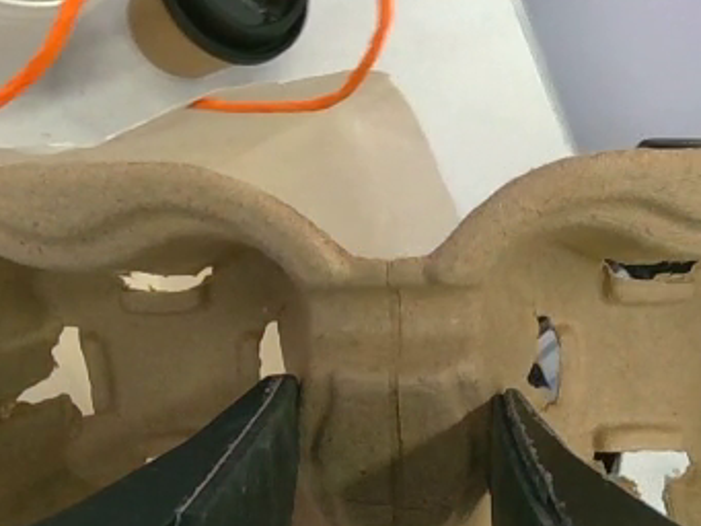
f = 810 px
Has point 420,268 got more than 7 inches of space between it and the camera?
no
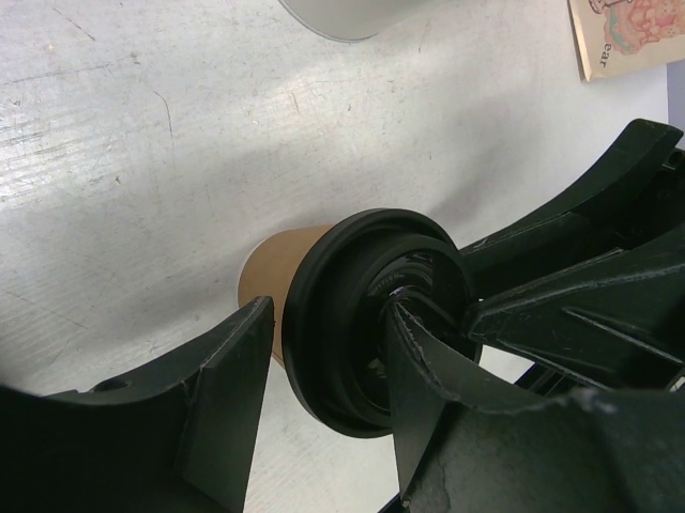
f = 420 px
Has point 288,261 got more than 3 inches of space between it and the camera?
yes
